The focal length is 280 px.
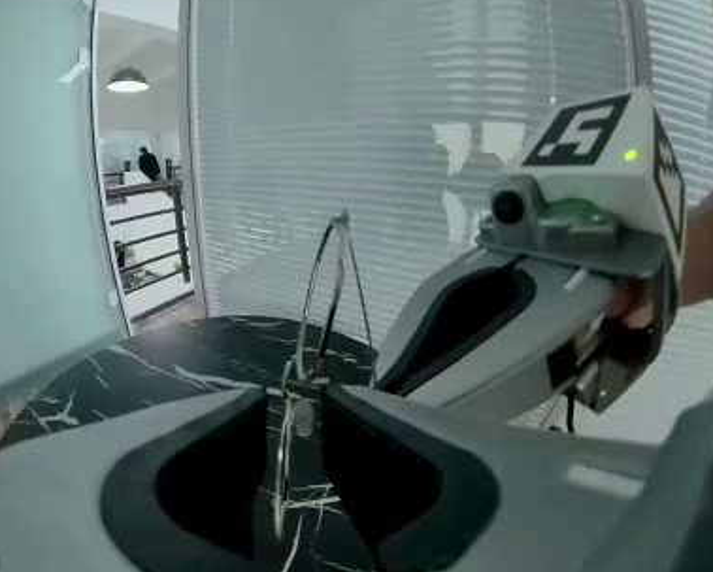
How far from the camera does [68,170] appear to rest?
3.075ft

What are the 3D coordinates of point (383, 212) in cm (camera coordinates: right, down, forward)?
(6.3, -16.2, 62.3)

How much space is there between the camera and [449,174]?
21.64 inches

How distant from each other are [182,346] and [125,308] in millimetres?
1410

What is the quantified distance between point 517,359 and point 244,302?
890 millimetres

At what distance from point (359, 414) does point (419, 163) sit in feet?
1.881

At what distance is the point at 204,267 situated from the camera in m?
0.897

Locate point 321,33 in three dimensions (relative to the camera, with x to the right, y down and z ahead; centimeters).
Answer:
(-5.3, -57.4, 50.2)

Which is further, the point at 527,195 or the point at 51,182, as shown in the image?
the point at 51,182

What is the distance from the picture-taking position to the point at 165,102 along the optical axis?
2.021 m

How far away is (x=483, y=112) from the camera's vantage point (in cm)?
48.4

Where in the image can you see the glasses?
(336,284)

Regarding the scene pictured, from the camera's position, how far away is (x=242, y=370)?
552 millimetres

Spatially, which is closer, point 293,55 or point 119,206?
point 293,55

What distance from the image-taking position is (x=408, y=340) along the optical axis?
5.25 inches

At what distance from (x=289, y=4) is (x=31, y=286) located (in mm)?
1727

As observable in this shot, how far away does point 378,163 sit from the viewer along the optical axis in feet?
1.925

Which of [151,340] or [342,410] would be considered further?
[151,340]
